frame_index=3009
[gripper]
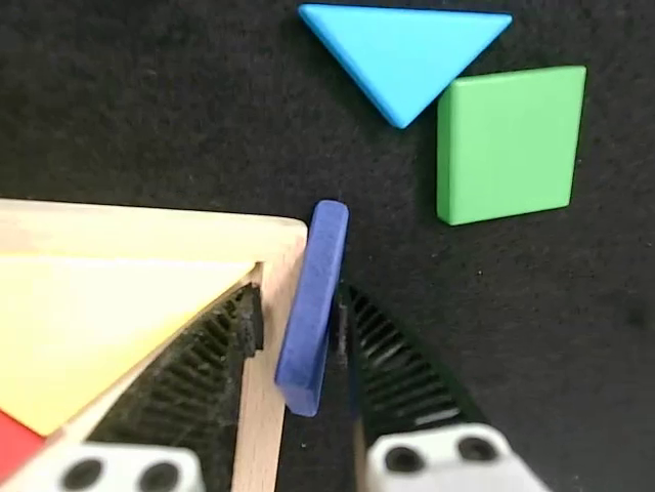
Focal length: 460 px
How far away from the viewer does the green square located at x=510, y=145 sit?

Approximately 12.1 centimetres.

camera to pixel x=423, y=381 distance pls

Around 9.5 centimetres.

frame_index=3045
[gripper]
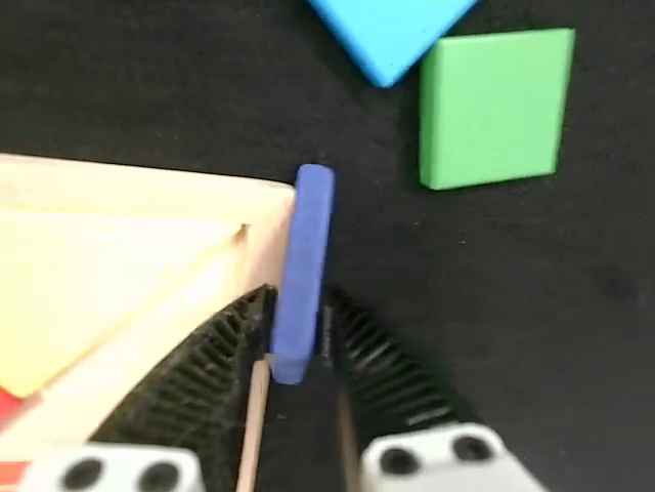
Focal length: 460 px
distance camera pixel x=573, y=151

The depth is 14.5 centimetres.

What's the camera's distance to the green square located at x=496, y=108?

Its depth is about 12.1 centimetres.

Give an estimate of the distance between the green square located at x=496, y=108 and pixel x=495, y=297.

6.7 centimetres

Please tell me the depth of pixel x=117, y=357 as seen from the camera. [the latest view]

It's roughly 13.2 centimetres from the lens.

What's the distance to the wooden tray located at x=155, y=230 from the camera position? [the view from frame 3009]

11.6 centimetres.

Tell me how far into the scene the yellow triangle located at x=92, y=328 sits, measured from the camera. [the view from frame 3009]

The depth is 12.2 centimetres.

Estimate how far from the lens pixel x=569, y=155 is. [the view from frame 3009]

I'd say 12.5 centimetres.

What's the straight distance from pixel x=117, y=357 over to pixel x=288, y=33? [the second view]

My estimate is 9.9 centimetres.

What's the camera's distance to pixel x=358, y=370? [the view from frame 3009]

That's 9.8 centimetres.

